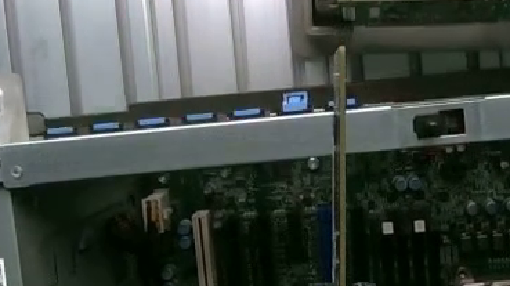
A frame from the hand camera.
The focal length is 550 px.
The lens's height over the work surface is 36.5 cm.
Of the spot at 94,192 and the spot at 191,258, the spot at 94,192 is higher.
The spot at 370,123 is 15.5 cm above the work surface.
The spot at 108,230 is 6.4 cm above the work surface.
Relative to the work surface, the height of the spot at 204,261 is 1.5 cm.
